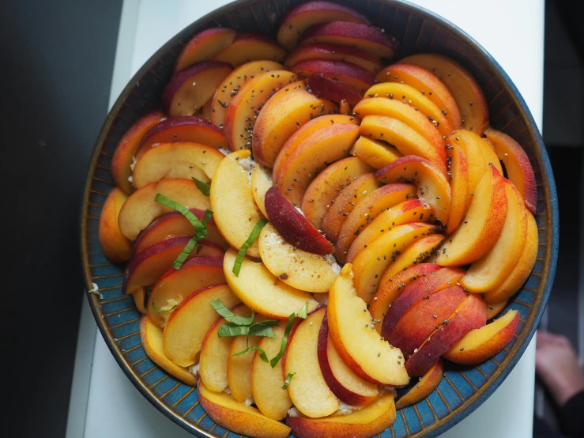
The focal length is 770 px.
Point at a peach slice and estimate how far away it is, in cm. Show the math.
Pixel: (360, 336)
Endpoints: (333, 284), (390, 385)
Apparent size = √((390 − 333)² + (385 − 284)²) = 116 px
Actual size ≈ 5.9 cm
Depth = focal length × actual size ÷ apparent size = 770 × 5.9 ÷ 116 = 39.2 cm
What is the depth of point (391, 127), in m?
0.40
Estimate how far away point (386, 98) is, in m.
0.41
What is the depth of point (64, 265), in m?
0.46
